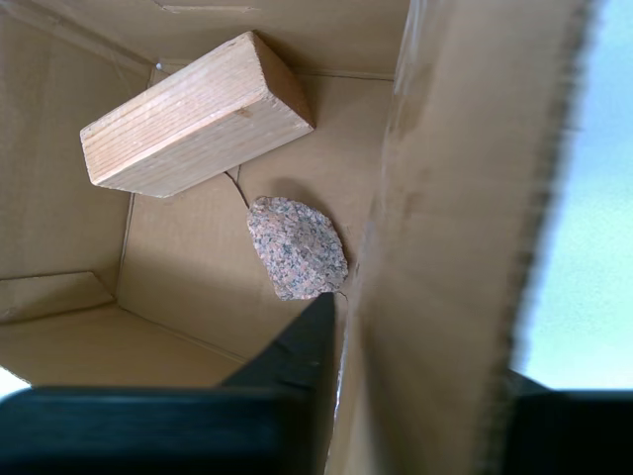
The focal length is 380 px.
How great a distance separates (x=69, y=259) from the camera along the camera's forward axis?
0.314 m

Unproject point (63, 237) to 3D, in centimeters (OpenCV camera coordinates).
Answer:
(-21.0, -0.2, 30.5)

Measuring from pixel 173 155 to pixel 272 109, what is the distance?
0.075m

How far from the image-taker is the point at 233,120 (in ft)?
0.773

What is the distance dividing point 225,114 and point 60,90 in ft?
0.492

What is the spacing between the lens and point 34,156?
0.274 metres

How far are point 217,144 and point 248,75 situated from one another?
2.22 inches

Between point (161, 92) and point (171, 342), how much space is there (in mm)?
197

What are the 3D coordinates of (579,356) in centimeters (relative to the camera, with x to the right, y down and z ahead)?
(14.8, 6.8, 22.1)

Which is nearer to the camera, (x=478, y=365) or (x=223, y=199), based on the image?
(x=478, y=365)

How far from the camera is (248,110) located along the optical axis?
23.1cm

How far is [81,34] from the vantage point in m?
0.280

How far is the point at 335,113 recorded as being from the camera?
275 millimetres

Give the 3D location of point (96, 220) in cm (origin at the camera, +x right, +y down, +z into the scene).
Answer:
(-19.6, -1.8, 32.7)

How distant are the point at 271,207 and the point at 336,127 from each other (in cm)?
7.5

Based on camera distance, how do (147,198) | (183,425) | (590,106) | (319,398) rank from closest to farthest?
(183,425) < (319,398) < (590,106) < (147,198)

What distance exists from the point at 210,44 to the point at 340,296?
0.199 meters

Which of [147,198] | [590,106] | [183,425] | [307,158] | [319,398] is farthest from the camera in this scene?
[147,198]

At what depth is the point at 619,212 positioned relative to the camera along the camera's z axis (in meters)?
0.209

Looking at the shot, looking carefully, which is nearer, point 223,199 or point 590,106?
point 590,106

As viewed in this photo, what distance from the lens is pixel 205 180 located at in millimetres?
316

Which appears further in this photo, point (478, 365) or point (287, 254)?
point (287, 254)

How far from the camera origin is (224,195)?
31.0 centimetres
